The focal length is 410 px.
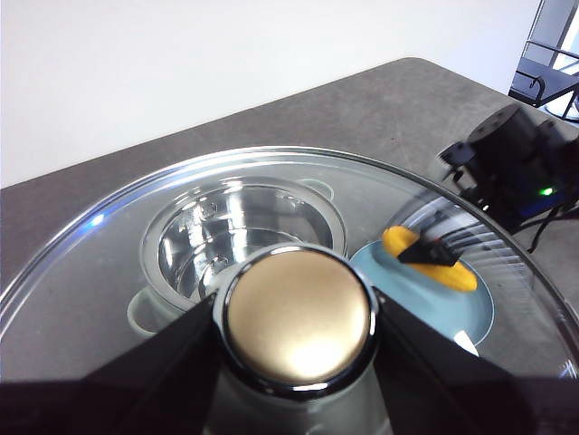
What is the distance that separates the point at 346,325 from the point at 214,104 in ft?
2.906

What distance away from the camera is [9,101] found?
684 millimetres

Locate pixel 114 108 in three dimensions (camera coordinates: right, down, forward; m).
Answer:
(-0.351, -0.211, 0.796)

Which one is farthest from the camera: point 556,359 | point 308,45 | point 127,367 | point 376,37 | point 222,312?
point 376,37

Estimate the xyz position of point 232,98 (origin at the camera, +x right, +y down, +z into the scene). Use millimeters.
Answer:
(-146, -272, 937)

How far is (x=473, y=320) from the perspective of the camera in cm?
54.7

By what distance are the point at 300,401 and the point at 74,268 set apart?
0.162 metres

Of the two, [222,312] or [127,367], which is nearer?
[127,367]

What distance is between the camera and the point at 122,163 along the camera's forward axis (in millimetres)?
815

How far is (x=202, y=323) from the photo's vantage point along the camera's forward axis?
0.352ft

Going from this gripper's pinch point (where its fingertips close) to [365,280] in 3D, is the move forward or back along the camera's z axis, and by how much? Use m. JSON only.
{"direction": "back", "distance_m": 0.020}

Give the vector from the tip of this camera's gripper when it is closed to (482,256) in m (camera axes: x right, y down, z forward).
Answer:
(0.096, -0.007, 0.080)

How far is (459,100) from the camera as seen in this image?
0.994 meters

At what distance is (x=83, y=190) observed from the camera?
757 millimetres

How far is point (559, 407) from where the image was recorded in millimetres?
53

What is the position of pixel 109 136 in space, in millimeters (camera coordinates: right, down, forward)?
(-371, -162, 821)

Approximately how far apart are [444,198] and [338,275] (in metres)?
0.158

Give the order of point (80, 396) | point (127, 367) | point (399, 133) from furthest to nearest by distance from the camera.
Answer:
point (399, 133)
point (127, 367)
point (80, 396)

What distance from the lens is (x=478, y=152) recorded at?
421 millimetres

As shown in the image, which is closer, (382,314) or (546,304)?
(382,314)

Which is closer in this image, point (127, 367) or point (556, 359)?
point (127, 367)

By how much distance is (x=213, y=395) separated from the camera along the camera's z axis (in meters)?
0.116

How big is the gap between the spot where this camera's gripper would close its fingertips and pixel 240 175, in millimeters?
121

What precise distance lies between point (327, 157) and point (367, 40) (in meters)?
0.924

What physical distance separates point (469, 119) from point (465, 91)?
138 mm

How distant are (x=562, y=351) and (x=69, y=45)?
0.793 metres

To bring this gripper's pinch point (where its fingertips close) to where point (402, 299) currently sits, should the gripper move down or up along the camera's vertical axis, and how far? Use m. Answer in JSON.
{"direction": "down", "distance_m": 0.087}
